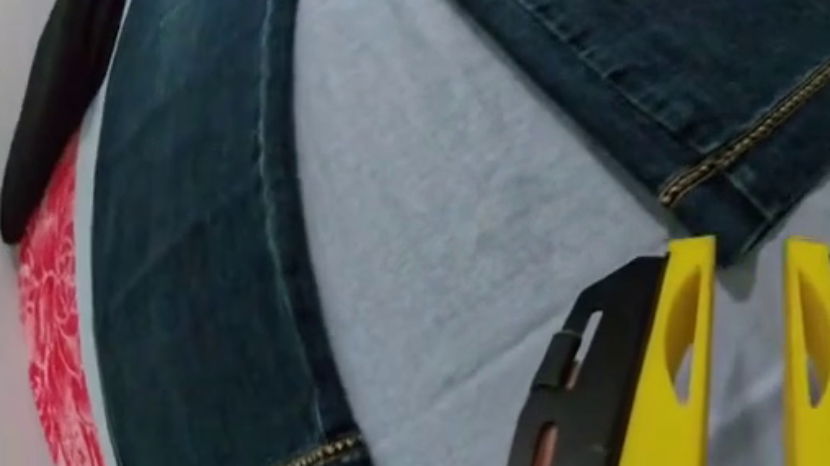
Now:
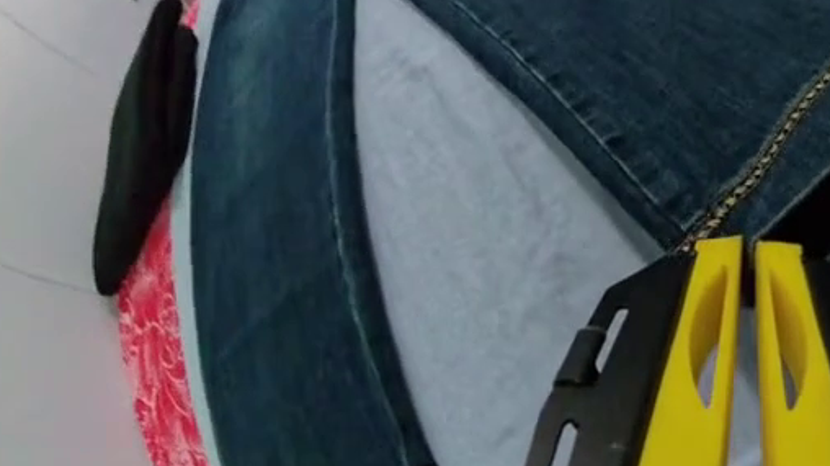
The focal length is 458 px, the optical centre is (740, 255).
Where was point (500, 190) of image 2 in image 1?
[457, 107]
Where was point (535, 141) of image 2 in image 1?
[501, 59]
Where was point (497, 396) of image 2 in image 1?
[436, 338]
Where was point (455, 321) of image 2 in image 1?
[390, 250]
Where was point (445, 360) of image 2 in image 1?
[374, 296]
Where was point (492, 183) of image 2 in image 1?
[448, 100]
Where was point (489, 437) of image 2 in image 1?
[423, 388]
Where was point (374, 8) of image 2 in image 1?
out of view
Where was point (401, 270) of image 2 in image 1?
[330, 193]
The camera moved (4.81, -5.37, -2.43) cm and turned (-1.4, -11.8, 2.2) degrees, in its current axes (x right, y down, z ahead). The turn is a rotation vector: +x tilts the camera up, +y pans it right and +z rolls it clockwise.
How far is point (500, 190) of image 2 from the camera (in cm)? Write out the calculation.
Same point in image 1: (457, 107)
Lens distortion: too large to triangulate
Depth by eye ≈ 33.6 cm
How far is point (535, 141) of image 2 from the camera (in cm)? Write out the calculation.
Same point in image 1: (501, 59)
Lens distortion: too large to triangulate
Depth by eye ≈ 34.3 cm
